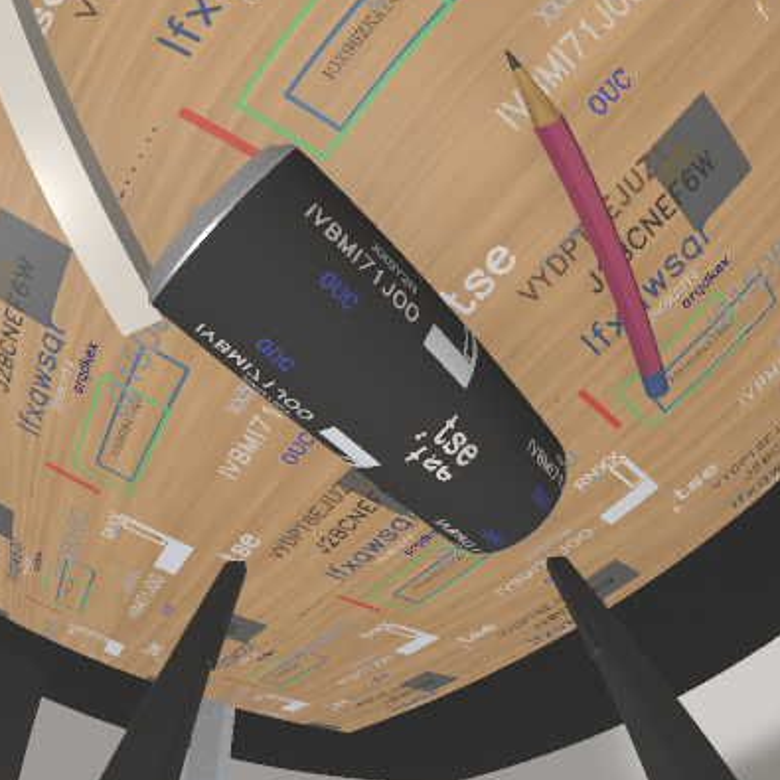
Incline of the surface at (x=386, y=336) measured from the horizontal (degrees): 34
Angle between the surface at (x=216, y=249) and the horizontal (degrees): 11
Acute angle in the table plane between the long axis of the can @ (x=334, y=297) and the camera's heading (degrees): 36
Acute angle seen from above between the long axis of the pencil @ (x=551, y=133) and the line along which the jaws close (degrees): 55
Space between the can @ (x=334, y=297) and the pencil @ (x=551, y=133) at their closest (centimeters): 4
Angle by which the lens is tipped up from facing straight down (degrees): 34
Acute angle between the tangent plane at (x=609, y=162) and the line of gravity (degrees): 90
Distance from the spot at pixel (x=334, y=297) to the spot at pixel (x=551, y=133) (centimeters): 8
